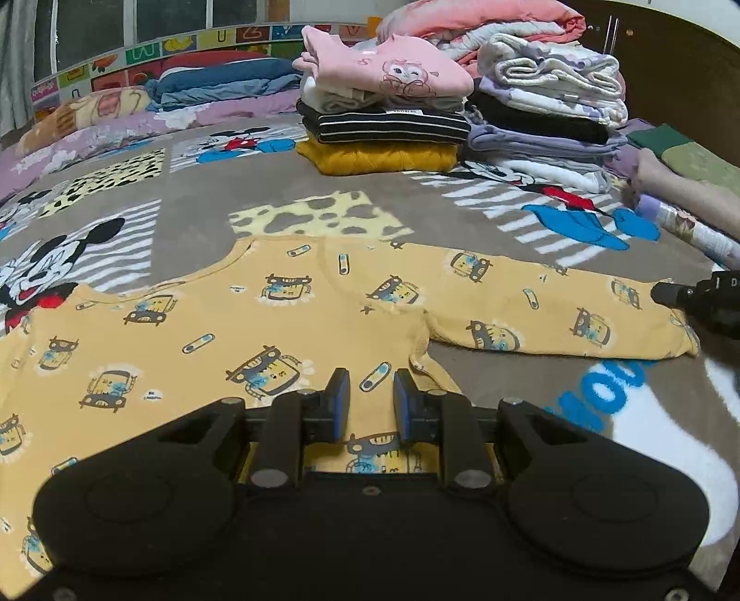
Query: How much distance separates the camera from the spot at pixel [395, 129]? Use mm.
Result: Approximately 376mm.
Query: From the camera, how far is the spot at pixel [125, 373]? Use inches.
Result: It's 5.8in away.
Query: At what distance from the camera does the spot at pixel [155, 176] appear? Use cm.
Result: 45.1cm or so.
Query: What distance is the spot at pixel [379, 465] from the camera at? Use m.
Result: Its depth is about 0.116m.
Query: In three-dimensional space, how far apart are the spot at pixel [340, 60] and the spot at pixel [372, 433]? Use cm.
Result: Roughly 35.8cm.
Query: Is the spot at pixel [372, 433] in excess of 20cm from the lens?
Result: no
